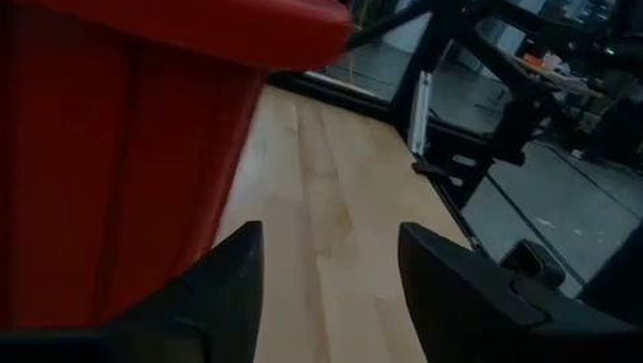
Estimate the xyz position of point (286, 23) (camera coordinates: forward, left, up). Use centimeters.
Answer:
(9.8, 0.8, 3.7)

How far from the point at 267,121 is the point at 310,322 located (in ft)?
1.16

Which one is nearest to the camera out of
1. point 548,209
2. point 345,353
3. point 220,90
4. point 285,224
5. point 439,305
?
point 439,305

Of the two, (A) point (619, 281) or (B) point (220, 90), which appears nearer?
(B) point (220, 90)

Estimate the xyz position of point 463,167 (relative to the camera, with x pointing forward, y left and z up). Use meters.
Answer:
(0.859, -0.278, 0.028)

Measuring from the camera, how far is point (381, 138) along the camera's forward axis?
0.73m

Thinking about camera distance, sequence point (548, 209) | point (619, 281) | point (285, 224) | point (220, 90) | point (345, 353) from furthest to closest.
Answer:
point (548, 209) → point (619, 281) → point (285, 224) → point (345, 353) → point (220, 90)

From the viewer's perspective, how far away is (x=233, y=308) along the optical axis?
0.233 feet

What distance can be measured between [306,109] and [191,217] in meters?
0.58

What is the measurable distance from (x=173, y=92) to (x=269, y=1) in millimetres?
39

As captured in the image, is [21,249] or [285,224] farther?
[285,224]

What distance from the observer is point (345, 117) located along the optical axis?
75.3 centimetres

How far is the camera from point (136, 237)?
139mm

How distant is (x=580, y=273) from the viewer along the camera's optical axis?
2.81 meters

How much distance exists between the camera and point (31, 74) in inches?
4.09

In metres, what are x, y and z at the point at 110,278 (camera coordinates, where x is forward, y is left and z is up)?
(0.144, 0.073, -0.034)

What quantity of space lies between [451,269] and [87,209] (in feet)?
0.35

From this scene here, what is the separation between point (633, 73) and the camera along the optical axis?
73.0 cm

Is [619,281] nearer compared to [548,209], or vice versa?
[619,281]

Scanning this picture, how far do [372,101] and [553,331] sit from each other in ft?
2.57

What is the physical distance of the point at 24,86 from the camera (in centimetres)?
10.5

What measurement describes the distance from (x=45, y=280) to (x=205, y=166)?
0.224 ft

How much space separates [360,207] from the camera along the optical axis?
48.6cm
